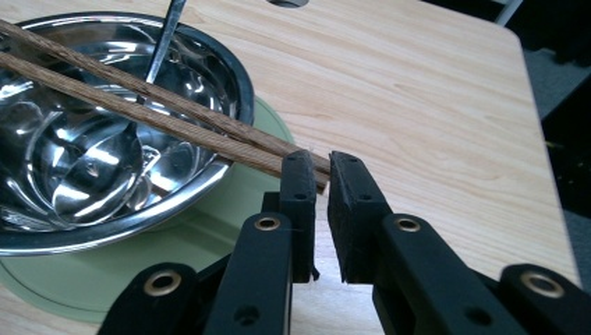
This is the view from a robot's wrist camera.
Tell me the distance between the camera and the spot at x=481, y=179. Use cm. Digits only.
20.2

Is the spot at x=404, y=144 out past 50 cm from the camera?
No.

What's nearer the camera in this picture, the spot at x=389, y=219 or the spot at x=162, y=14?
spot at x=389, y=219

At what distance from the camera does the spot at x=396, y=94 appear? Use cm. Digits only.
24.1

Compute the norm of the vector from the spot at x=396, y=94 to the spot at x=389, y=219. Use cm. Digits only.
19.1

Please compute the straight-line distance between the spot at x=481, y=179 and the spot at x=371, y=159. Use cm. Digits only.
7.6

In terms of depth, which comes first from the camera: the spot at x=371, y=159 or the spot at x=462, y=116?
spot at x=371, y=159

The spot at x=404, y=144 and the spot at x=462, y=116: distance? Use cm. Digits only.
6.6

